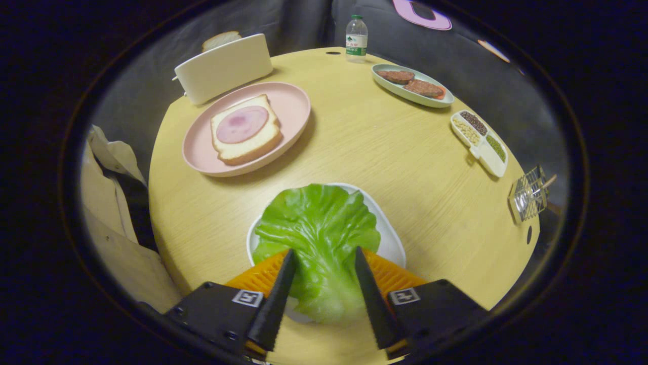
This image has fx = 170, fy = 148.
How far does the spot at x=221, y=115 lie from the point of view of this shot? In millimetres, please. 200 mm.
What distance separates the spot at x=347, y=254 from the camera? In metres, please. 0.131 m.
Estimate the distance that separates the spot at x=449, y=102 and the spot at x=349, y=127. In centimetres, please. 26.8 cm.
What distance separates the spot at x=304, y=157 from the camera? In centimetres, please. 19.9 cm.
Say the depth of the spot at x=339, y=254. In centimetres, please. 12.9 cm.
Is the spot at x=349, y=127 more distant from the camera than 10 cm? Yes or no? Yes.
